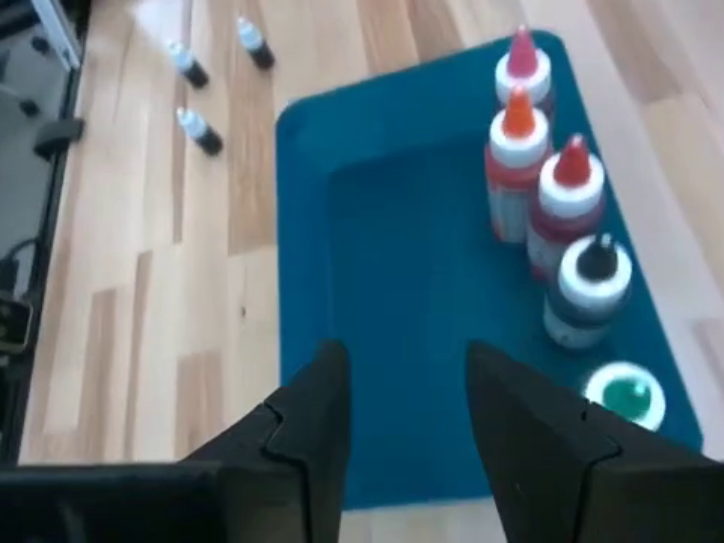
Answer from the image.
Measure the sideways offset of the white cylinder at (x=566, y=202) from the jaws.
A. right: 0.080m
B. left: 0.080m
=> A.
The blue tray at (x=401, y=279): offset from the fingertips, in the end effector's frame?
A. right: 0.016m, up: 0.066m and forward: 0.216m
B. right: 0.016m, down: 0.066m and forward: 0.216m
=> B.
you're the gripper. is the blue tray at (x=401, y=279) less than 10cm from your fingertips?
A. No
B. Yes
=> A.
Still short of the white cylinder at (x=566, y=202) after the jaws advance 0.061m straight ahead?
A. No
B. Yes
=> B.
